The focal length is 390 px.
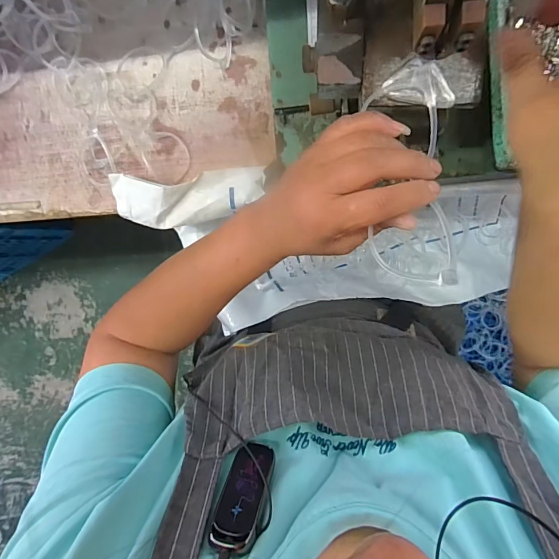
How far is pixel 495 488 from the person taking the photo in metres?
0.23

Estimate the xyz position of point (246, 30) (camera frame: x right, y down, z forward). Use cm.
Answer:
(-3.8, -28.4, 44.2)

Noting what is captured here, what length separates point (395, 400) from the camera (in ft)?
0.93

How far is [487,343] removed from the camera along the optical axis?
1.830 ft

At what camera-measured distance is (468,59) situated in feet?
0.81

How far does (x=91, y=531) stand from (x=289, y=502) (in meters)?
0.11

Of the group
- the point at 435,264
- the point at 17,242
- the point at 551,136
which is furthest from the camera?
the point at 17,242

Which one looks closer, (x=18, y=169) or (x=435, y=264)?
(x=18, y=169)

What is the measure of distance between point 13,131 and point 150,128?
7.64 inches

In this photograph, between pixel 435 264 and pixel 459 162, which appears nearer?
pixel 459 162

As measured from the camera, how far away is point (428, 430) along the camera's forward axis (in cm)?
25.8

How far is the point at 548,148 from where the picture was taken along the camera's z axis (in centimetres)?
24.0

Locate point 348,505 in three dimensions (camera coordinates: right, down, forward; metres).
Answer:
(0.039, 0.126, 0.219)

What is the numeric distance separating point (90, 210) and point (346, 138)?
39.1cm

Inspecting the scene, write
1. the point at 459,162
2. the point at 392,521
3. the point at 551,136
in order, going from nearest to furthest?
the point at 392,521, the point at 551,136, the point at 459,162

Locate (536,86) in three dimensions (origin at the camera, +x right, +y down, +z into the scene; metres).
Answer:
(0.152, -0.114, 0.226)

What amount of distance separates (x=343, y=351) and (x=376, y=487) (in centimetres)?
10.6

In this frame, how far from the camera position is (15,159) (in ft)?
1.69

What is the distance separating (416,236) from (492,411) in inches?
14.70

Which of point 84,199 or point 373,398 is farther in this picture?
point 84,199

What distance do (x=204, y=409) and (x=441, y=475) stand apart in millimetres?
163

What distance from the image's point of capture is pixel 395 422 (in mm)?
273

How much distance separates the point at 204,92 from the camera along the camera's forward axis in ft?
1.53
